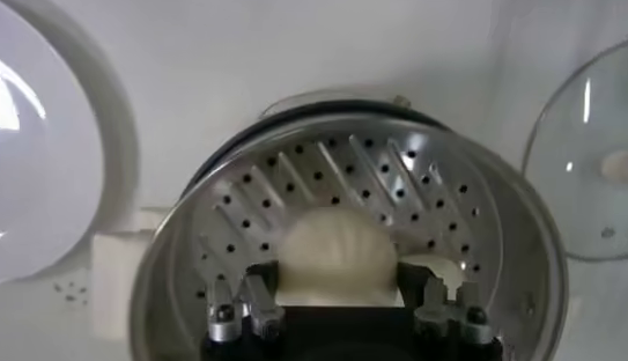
Looking from the camera, how much further away is the lid at (x=610, y=157) than the bun at (x=334, y=256)? Report lengths in centimetres. Digits only.
=> 25.5
Say how far the bun at (x=334, y=256) is from the holed steamer floor at (x=351, y=179). Report lengths in centimetres. Digits only.
=> 11.8
Please report the distance between the lens and the holed steamer floor at (x=351, y=179). Report lengths in centimetres. Digits only.
=> 29.6
Give me the range from the camera to the plate at (x=8, y=163). Report lengths in centimetres. Digits only.
=> 40.7
How far is point (x=237, y=137) from me, looking through this camera? Report lengths in centimetres. Digits only.
=> 27.2
At what distance from the camera does point (x=283, y=192) appear? Report lengths in centimetres. Digits only.
=> 29.4
Report the point-to-point distance between the plate at (x=8, y=163) and the lid at (x=610, y=157). Report lengths in centimetres. Digits only.
=> 67.9
